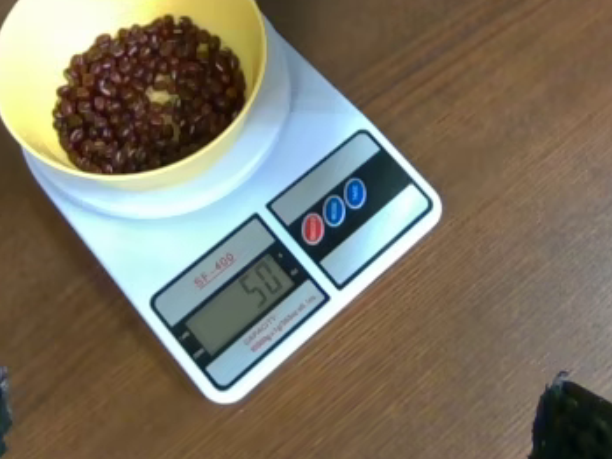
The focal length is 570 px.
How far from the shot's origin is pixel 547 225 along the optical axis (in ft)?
1.02

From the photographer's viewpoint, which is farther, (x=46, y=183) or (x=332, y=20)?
(x=332, y=20)

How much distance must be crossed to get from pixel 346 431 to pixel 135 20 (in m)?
0.23

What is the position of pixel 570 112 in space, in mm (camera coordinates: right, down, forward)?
(153, -68, 334)

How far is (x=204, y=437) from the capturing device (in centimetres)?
27.1

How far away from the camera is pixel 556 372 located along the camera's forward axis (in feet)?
0.94

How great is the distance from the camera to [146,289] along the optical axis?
270 millimetres

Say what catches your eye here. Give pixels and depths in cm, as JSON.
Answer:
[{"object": "white scale", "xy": [297, 268], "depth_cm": 28.0}, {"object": "pale yellow bowl", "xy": [130, 56], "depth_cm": 28.2}]

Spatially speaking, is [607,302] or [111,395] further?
[607,302]

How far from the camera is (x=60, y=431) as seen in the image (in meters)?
0.27

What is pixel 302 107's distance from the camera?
0.30 meters

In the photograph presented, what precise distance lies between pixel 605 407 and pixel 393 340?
8.09 inches

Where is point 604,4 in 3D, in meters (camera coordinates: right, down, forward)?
(0.188, -0.142, 0.360)

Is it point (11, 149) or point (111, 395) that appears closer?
point (111, 395)

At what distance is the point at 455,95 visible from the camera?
0.34 metres

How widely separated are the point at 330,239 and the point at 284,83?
8.5 cm

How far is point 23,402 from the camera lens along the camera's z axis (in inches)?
10.74

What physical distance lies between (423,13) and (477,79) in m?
0.06
